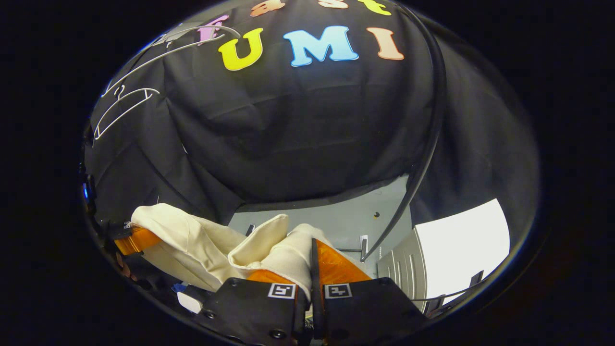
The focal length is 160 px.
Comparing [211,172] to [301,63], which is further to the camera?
[211,172]

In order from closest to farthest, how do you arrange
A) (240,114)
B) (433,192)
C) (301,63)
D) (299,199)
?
(301,63)
(240,114)
(433,192)
(299,199)

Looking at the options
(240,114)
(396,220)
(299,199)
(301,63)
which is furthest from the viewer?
(299,199)

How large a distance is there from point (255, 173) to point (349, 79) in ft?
2.71

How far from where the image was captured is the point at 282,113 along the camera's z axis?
678 mm

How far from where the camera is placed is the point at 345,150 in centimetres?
87.9

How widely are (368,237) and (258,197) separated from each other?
891mm

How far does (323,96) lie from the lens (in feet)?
2.07

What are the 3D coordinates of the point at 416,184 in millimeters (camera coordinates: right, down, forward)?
(203, 16, 237)

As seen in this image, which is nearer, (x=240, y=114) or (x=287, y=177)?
(x=240, y=114)

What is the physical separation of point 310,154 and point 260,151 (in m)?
0.29

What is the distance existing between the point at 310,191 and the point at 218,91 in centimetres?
96.2

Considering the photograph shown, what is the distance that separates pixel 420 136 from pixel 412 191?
859mm

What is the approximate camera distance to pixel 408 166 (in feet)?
3.54

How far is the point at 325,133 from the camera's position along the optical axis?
786 mm

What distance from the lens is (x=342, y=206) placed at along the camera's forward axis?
1154 millimetres

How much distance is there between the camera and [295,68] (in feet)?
1.68

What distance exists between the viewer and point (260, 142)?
789mm

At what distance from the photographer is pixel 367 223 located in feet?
3.37

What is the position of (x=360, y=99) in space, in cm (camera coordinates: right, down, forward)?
(25.5, -43.4, 64.6)

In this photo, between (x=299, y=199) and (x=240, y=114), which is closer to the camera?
(x=240, y=114)

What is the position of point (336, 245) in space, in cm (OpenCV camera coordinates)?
(18.7, 53.5, 94.8)

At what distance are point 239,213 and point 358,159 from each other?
104.4 cm
